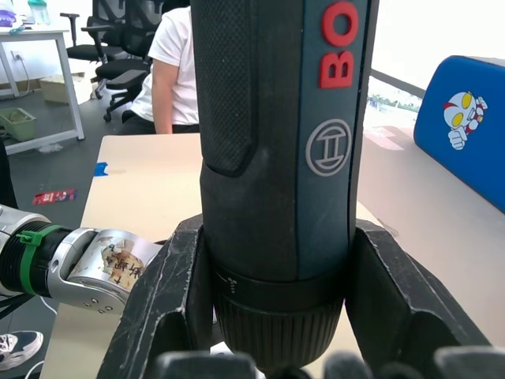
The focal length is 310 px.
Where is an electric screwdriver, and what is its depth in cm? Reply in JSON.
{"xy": [282, 65], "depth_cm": 5.4}
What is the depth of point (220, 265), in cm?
7.3
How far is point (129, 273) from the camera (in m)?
0.219
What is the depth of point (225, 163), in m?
0.063
